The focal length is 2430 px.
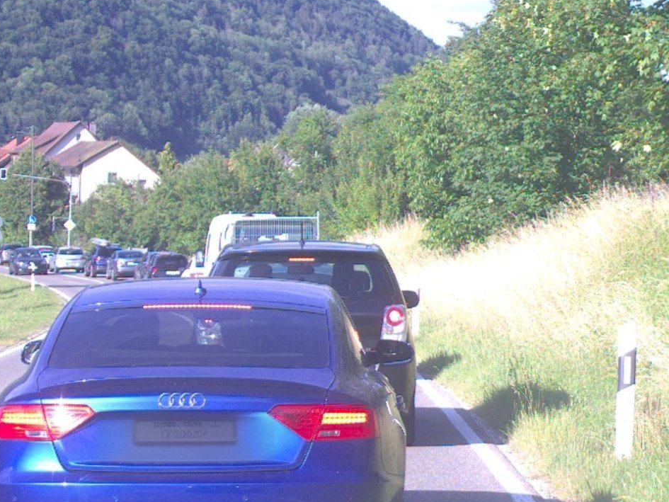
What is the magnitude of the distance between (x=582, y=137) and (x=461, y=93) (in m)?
8.56

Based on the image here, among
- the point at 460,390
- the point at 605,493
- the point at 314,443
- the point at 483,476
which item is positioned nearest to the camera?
the point at 314,443

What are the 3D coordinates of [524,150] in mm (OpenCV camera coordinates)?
(4998, -2616, 63538)

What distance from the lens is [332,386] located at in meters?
9.74

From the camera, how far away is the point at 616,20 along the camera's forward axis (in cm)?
3419

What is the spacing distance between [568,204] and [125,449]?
55.0m

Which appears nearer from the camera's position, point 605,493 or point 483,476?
point 605,493

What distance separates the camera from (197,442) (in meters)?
9.75

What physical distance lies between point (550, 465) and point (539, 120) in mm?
46329

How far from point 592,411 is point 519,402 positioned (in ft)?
7.43

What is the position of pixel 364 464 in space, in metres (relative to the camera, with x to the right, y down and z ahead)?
(0.12, 0.85, 9.69)

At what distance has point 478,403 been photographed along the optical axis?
25.2m

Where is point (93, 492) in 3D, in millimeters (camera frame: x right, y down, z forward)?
(-954, 948, 9631)

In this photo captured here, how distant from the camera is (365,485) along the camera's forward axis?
9641 mm

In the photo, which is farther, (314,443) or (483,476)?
(483,476)

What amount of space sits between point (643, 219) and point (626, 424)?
35.6m

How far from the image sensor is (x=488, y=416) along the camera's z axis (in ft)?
75.3

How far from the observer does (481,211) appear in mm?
71436

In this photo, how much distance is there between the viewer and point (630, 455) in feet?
57.0

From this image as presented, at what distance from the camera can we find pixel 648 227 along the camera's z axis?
166ft

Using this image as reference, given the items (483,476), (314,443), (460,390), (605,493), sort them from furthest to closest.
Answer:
(460,390) > (483,476) > (605,493) > (314,443)

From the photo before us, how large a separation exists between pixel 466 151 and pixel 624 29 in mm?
36654

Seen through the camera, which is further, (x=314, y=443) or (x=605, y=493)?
(x=605, y=493)
